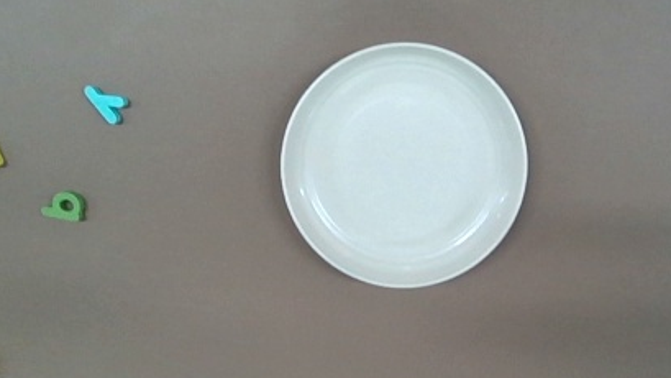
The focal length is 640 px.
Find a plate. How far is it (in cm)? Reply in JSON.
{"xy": [402, 148], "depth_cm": 52.5}
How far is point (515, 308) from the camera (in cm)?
56.4
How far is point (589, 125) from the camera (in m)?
0.53
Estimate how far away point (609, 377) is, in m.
0.58
